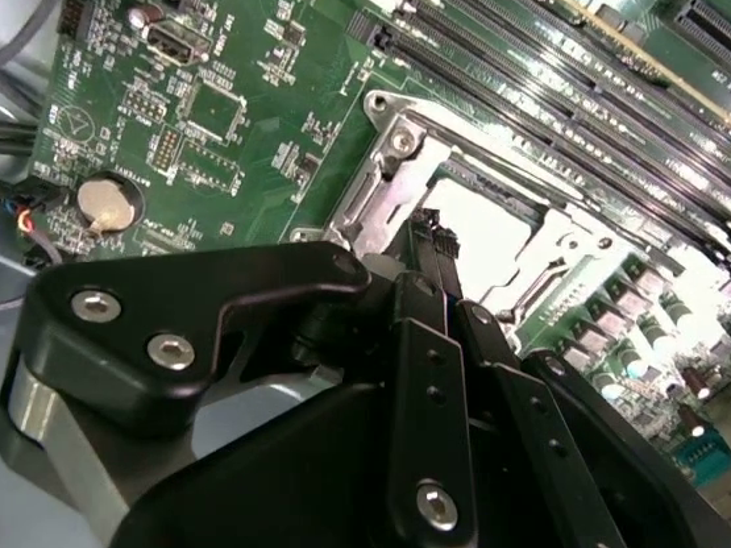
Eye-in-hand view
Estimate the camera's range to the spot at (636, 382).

215 mm.

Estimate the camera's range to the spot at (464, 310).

126 mm.

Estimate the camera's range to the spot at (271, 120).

173 mm.

